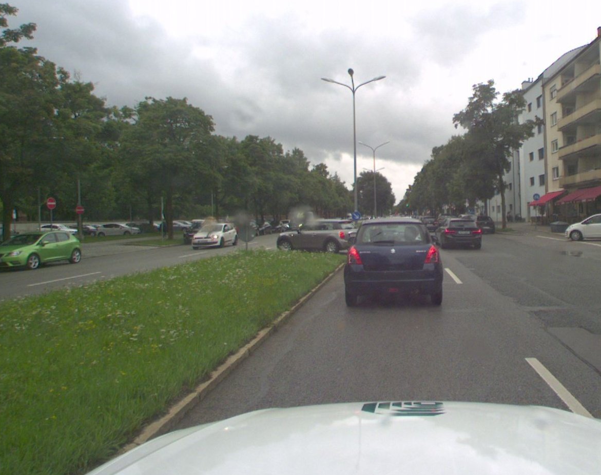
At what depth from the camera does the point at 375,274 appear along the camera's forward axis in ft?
26.5

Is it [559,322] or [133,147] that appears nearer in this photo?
[559,322]

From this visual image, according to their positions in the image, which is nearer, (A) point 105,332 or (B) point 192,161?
(A) point 105,332

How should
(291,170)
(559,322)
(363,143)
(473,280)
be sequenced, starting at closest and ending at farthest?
(559,322)
(473,280)
(363,143)
(291,170)

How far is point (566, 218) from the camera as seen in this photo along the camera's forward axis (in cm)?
3870

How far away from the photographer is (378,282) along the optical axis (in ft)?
26.5

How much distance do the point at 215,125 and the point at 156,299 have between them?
3424cm

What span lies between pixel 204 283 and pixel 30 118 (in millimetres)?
19541

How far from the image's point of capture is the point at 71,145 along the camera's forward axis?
2526 cm

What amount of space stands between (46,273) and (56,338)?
14290mm

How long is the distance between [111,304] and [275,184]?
59593mm

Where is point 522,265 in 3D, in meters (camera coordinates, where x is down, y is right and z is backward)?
(0.86, 6.79, -14.25)

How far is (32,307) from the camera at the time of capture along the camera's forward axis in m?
8.49

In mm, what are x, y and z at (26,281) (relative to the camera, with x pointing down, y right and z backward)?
(1185, -7533, -16003)

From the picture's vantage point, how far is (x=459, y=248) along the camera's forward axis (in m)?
21.6

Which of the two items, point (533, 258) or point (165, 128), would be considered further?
point (165, 128)

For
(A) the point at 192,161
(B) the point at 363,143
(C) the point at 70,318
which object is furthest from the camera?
(B) the point at 363,143

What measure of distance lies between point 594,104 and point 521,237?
1477cm

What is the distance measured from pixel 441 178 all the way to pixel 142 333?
64.2 meters

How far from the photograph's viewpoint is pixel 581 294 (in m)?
8.50

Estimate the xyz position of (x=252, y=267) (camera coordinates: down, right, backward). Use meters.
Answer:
(0.74, -1.09, -13.13)

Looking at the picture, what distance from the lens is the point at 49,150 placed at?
991 inches

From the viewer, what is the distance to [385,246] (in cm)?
813
